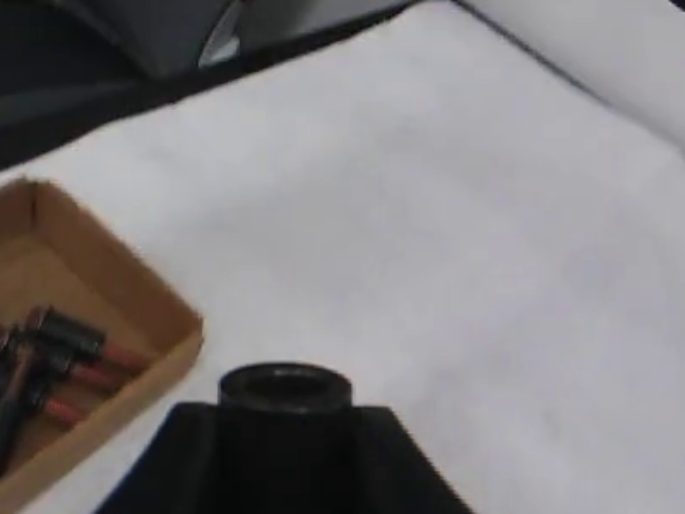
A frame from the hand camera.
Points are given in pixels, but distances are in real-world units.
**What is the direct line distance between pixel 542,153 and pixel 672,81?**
Approximately 14.4 cm.

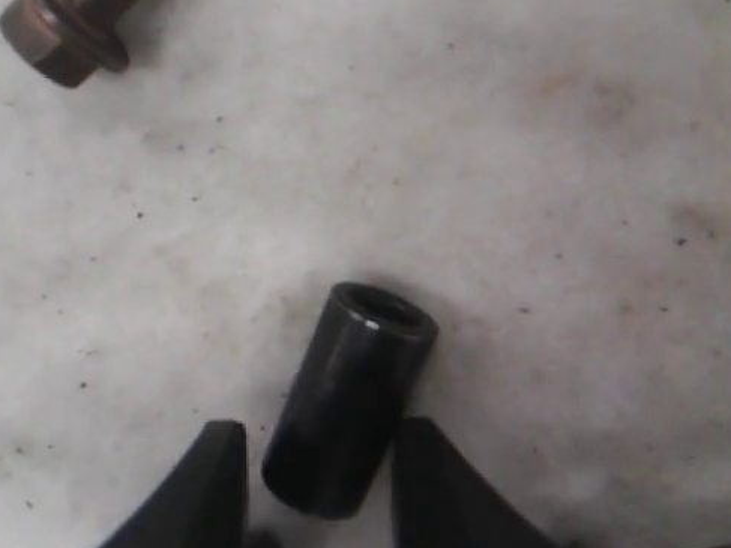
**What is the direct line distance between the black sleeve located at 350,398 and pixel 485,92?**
Approximately 4.9 cm.

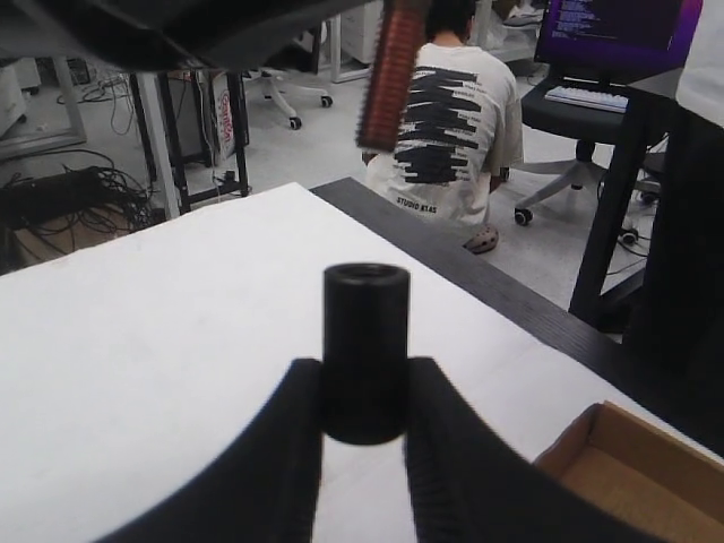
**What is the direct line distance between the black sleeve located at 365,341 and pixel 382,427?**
Approximately 1.8 cm.

